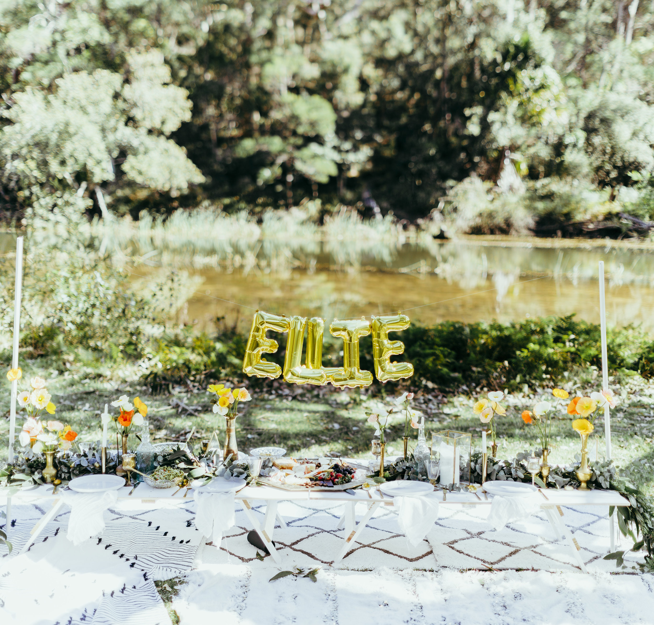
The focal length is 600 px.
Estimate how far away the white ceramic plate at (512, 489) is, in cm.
293.9
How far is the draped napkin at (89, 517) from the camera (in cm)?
287.5
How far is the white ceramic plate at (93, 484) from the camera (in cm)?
300.4
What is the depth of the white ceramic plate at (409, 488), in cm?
295.7
